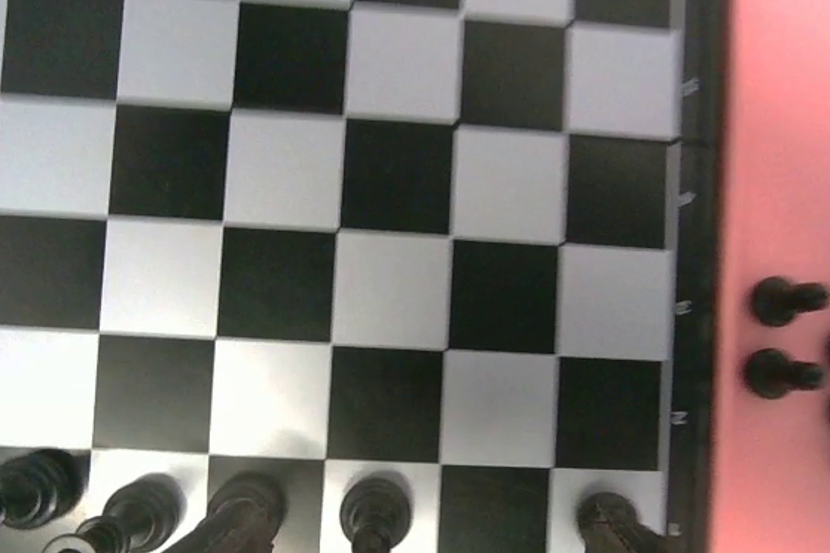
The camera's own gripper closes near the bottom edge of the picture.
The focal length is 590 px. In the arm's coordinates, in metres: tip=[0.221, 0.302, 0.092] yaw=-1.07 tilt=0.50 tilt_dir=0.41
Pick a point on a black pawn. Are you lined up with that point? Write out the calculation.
Black pawn: pixel (375, 506)
Where the gripper would land: (423, 467)
Offset right in the image ≈ -0.013 m
Offset up in the image ≈ -0.008 m
Image right, in the arm's axes = (cos(yaw), sin(yaw)) = (cos(-1.07), sin(-1.07)) = (0.480, -0.877)
Image up, in the arm's axes = (-sin(yaw), cos(yaw)) = (0.877, 0.480)
Move = offset right × image right + offset up × image up = -0.013 × (0.480, -0.877) + (-0.008) × (0.877, 0.480) = (-0.013, 0.008) m
Target = tip + move = (0.221, 0.302) + (-0.013, 0.008) = (0.208, 0.310) m
Distance to move = √((-0.013)² + 0.008²) = 0.015 m
Lined up (within 0.02 m)? 0.015 < 0.02, so yes
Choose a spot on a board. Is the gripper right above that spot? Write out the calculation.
Board: pixel (323, 234)
Where the gripper would land: (423, 467)
Offset right in the image ≈ -0.028 m
Offset up in the image ≈ 0.065 m
Image right, in the arm's axes = (cos(yaw), sin(yaw)) = (cos(-1.07), sin(-1.07)) = (0.480, -0.877)
Image up, in the arm's axes = (-sin(yaw), cos(yaw)) = (0.877, 0.480)
Move = offset right × image right + offset up × image up = -0.028 × (0.480, -0.877) + 0.065 × (0.877, 0.480) = (0.044, 0.056) m
Target = tip + move = (0.221, 0.302) + (0.044, 0.056) = (0.265, 0.358) m
Distance to move = √(0.044² + 0.056²) = 0.071 m
Lined up (within 0.02 m)? 0.071 ≥ 0.02, so no
